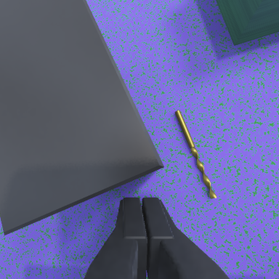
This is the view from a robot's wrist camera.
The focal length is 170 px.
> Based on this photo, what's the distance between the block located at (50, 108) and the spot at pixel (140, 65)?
Around 0.089 m
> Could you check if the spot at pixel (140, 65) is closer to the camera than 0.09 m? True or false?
False
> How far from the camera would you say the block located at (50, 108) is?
Around 0.048 m
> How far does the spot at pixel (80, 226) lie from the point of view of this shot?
Around 0.109 m
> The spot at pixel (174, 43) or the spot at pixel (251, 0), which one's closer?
The spot at pixel (251, 0)
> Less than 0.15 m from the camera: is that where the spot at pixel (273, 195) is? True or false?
True
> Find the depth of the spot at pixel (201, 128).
Around 0.112 m
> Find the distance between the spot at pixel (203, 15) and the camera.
Around 0.124 m
